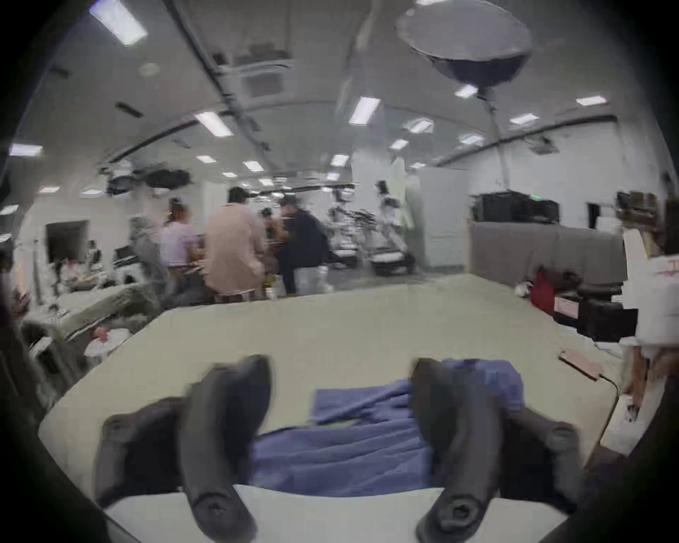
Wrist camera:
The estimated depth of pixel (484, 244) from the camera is 102.7 centimetres.
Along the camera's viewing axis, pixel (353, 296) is 105.7 centimetres out.
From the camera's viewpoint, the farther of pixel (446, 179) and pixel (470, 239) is pixel (446, 179).
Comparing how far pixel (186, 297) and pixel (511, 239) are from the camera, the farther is pixel (186, 297).
